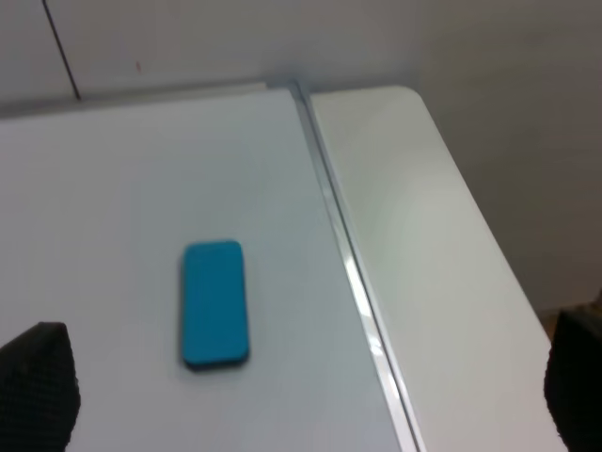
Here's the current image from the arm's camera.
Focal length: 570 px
> How far back is the surface at column 511, row 255 relative to the surface at column 282, row 169, as seen by the camera?
A: 8.8 cm B: 15.4 cm C: 47.9 cm D: 27.2 cm
C
> Which is at less depth: the surface at column 57, row 48 or the surface at column 358, row 266?
A: the surface at column 57, row 48 B: the surface at column 358, row 266
B
> Find the distance between the surface at column 242, row 34 and the camera.
A: 94.8 cm B: 62.1 cm C: 40.6 cm
B
